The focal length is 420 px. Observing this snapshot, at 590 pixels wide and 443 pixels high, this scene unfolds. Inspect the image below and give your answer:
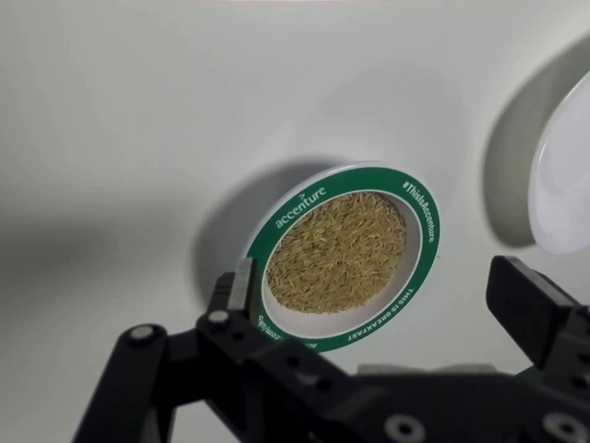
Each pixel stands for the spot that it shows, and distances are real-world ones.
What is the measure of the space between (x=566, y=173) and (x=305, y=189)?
0.994 ft

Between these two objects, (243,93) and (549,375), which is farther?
(243,93)

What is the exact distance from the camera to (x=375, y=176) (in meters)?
0.270

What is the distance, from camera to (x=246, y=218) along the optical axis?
1.008ft

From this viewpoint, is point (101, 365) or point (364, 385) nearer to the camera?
point (364, 385)

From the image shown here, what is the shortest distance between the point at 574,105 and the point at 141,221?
37.1cm

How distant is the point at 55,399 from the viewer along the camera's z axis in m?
0.322

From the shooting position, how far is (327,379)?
84 millimetres

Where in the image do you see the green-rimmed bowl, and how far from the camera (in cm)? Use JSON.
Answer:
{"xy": [429, 251], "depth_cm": 32.8}

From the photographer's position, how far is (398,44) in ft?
0.939

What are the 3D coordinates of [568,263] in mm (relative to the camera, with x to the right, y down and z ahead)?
(330, 50, 513)

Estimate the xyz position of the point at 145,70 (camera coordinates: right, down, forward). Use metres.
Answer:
(-0.084, -0.085, 0.235)

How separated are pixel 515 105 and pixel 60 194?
0.351 meters

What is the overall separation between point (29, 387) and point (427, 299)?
1.183 feet

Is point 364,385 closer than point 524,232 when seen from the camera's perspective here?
Yes

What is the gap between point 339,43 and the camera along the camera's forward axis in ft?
0.887

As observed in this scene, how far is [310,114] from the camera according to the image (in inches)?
11.28

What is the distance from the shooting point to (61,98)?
226 mm
